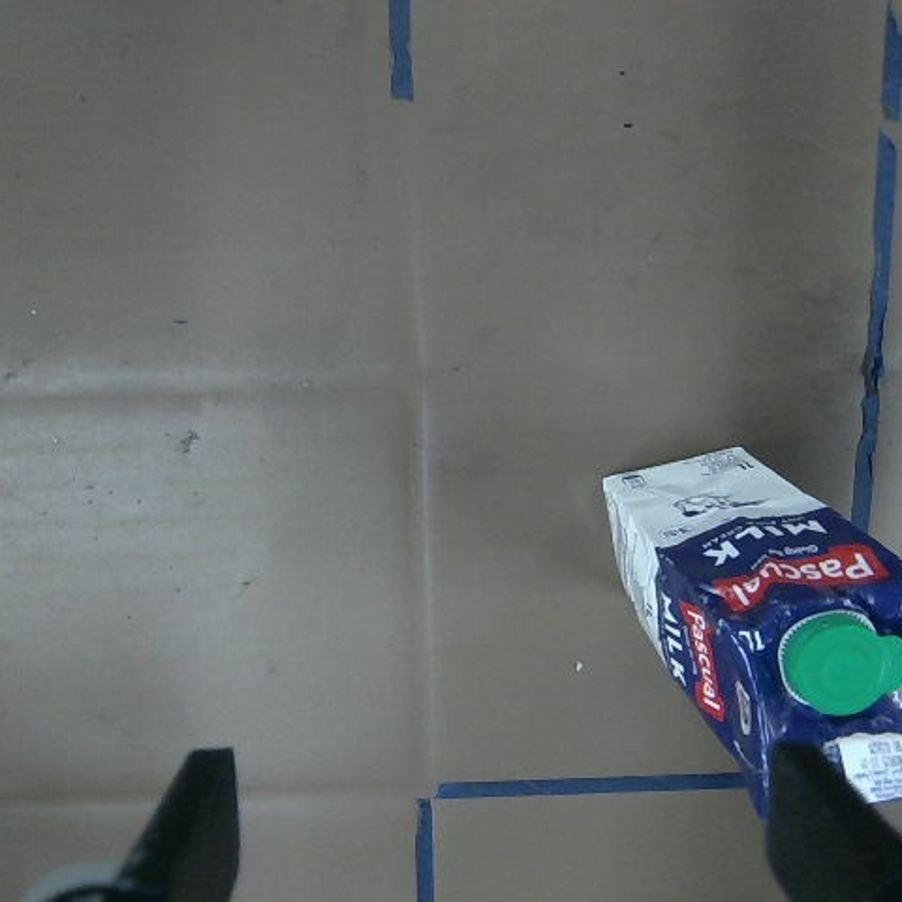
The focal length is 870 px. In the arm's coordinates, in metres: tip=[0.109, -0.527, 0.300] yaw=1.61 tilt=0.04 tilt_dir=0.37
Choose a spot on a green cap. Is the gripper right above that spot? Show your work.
Green cap: pixel (839, 666)
Spot straight below the gripper: (448, 475)
Error right in the picture ≈ 0.117 m
Error up in the picture ≈ -0.030 m
Picture right, in the arm's axes = (cos(yaw), sin(yaw)) = (cos(1.61), sin(1.61)) = (-0.039, 0.999)
Picture up, in the arm's axes = (-sin(yaw), cos(yaw)) = (-0.999, -0.039)
Move = error right * picture right + error up * picture up = 0.117 * (-0.039, 0.999) + (-0.030) * (-0.999, -0.039) = (0.025, 0.118) m
Goal = tip + move = (0.109, -0.527) + (0.025, 0.118) = (0.134, -0.409) m
Distance to move = sqrt(0.025^2 + 0.118^2) = 0.121 m
Lined up (within 0.02 m)? 0.121 >= 0.02, so no
